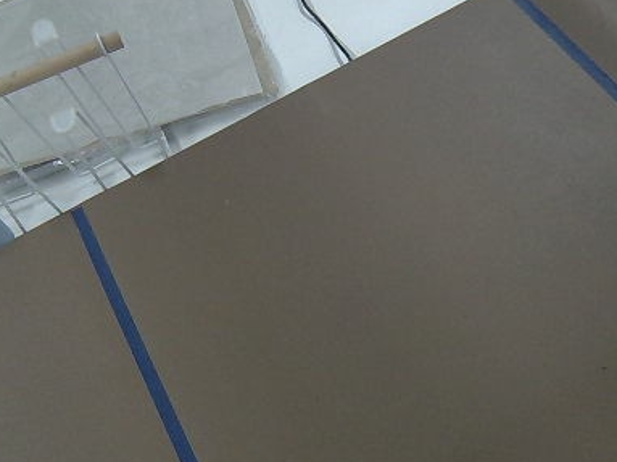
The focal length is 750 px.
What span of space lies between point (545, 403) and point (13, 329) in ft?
1.251

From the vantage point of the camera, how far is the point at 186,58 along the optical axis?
80.6 centimetres

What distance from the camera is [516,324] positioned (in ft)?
1.602

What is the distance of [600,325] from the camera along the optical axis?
47.7 centimetres

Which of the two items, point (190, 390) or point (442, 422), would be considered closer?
point (442, 422)

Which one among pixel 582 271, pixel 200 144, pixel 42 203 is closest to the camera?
pixel 582 271

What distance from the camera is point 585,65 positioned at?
1.931ft

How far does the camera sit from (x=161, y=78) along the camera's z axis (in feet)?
2.616

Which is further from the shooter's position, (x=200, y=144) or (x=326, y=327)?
(x=200, y=144)

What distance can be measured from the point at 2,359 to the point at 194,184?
192 mm

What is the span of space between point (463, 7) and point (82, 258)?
372 mm

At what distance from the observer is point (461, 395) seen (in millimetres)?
470

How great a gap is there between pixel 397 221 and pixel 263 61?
0.313 metres

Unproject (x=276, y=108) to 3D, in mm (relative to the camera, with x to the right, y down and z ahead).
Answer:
(-26, -99, 623)

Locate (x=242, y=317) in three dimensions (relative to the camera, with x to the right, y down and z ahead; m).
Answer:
(-0.047, 0.062, 0.529)

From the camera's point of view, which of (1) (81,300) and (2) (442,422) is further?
(1) (81,300)

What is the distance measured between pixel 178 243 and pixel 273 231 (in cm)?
7.3

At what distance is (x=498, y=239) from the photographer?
0.524 metres

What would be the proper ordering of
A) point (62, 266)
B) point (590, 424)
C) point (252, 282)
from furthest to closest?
point (62, 266) > point (252, 282) > point (590, 424)

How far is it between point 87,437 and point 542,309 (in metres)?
0.317

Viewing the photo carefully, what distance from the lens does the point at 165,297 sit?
54.9 centimetres

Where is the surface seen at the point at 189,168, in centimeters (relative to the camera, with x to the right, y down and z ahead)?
(-9.5, -4.9, 60.7)

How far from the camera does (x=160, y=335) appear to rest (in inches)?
20.97
